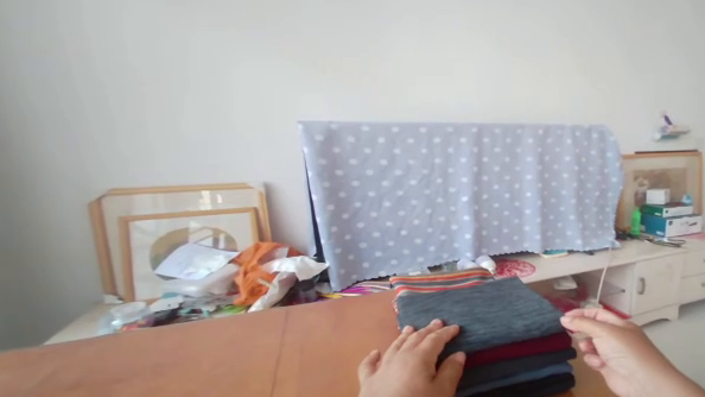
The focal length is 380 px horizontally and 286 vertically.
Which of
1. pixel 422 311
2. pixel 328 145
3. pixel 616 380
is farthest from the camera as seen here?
pixel 328 145

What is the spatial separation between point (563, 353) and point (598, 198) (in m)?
1.392

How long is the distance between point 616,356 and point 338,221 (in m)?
1.108

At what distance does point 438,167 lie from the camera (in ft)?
4.521

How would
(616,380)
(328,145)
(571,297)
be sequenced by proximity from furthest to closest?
(571,297)
(328,145)
(616,380)

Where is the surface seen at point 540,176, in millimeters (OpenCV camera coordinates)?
(765, -121, 1433)

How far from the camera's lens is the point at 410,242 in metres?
1.469

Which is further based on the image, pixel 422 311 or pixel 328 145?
pixel 328 145

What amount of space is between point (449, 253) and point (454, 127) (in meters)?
0.657

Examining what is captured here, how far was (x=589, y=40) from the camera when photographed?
1523 millimetres

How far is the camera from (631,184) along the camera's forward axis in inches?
69.45

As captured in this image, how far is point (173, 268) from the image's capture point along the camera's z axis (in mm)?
1597

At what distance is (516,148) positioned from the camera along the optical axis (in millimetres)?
1391

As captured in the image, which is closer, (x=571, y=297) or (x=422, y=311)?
(x=422, y=311)

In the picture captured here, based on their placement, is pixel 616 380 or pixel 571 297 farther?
pixel 571 297

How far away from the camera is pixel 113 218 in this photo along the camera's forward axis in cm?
168.8

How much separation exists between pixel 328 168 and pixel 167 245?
2.976 ft

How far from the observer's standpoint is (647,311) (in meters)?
1.502

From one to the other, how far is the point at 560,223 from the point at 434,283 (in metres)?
1.126

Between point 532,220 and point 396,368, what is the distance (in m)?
1.314

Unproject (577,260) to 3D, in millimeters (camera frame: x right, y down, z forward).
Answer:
(974, 371, 1486)

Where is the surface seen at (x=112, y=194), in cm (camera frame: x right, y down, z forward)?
(-78.0, -2.1, 164.7)

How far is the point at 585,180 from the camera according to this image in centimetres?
146.1
